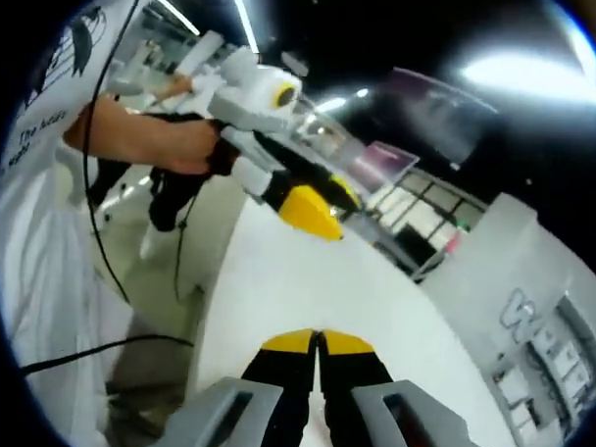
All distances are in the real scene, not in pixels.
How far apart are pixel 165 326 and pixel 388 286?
1.047 m

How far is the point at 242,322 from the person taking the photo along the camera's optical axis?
0.466 ft

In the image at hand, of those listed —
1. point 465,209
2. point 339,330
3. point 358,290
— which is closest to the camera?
point 339,330

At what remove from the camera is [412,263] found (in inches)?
99.23

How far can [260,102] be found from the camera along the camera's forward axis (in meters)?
0.155

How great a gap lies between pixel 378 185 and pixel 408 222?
3.974 m

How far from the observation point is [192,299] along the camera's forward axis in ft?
3.516

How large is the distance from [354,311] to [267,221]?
0.627ft

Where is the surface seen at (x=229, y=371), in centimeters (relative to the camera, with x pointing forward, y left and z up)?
(10.0, 4.4, -9.0)

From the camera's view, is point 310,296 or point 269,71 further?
point 310,296

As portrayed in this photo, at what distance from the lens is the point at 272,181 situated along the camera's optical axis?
0.153 metres

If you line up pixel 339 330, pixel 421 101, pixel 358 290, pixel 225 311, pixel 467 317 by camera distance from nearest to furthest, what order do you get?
pixel 225 311 → pixel 339 330 → pixel 358 290 → pixel 421 101 → pixel 467 317

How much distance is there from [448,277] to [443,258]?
295 mm

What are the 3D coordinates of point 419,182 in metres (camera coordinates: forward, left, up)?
(4.265, -2.833, 1.002)

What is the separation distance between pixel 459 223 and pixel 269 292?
410.9 centimetres

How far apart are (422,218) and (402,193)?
3.156ft

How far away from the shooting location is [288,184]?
14.6 cm

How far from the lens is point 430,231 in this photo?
3.493 meters

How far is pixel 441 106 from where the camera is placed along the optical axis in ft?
1.874

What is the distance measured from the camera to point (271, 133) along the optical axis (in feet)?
0.672

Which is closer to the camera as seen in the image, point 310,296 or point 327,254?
point 310,296

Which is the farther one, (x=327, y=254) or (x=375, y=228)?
(x=375, y=228)

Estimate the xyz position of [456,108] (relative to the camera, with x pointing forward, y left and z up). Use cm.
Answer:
(52.9, -58.7, 45.5)
